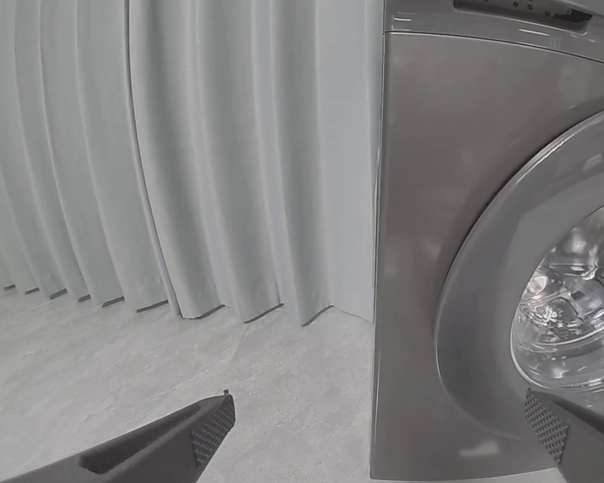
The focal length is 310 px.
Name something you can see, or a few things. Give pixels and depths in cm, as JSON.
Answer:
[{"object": "washing machine", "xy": [469, 262], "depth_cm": 23.9}]

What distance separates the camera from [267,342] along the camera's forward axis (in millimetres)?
922

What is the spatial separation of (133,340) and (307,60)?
3.219 feet

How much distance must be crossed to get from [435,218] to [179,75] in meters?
0.799

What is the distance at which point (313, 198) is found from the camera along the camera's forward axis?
83.8 cm

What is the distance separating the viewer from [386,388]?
0.366m

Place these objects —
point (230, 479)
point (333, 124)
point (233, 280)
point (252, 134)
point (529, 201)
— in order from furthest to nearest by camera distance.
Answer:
point (233, 280) → point (252, 134) → point (333, 124) → point (230, 479) → point (529, 201)

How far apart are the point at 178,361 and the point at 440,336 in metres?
0.825

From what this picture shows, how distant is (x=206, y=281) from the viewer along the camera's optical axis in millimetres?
1022

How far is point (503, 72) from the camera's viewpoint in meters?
0.190

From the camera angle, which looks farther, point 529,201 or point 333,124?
point 333,124

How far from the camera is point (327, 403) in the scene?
0.705 meters

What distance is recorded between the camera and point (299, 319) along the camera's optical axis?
95.1 cm

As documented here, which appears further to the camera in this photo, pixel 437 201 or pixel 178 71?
pixel 178 71

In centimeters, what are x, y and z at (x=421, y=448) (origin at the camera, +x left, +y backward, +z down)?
(-17.9, -41.9, 33.9)

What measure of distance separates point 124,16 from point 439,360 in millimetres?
996

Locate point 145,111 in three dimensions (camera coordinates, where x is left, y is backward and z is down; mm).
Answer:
(418, -756, -330)

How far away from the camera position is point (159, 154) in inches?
32.28
